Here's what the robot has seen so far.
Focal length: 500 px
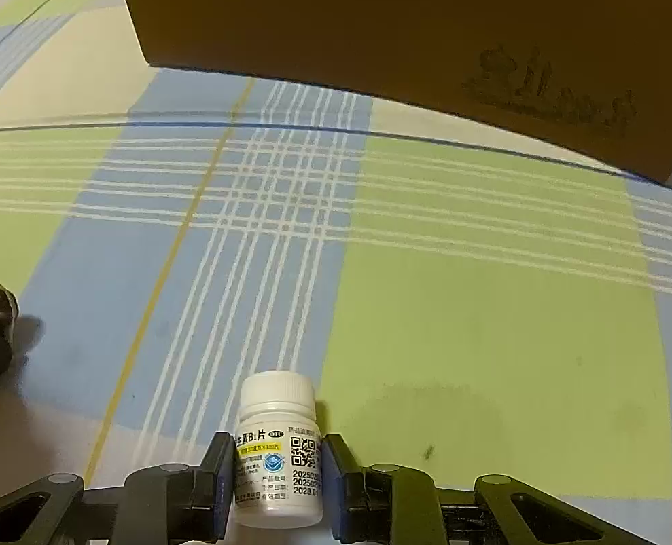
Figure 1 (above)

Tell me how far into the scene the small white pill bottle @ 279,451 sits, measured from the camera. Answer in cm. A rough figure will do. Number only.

12

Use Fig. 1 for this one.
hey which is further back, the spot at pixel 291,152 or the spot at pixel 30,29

spot at pixel 30,29

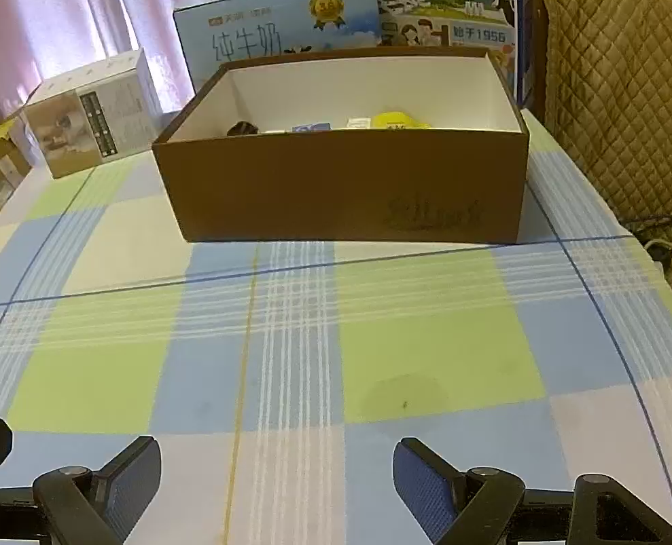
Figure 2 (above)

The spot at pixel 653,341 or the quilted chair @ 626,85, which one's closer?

spot at pixel 653,341

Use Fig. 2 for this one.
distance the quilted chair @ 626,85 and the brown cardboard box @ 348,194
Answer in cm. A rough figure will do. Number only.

69

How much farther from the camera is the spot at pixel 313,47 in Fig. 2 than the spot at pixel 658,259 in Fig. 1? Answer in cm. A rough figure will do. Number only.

47

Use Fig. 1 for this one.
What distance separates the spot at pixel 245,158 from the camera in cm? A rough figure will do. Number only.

28

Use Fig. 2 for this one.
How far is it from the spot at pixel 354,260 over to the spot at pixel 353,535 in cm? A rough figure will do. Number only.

28

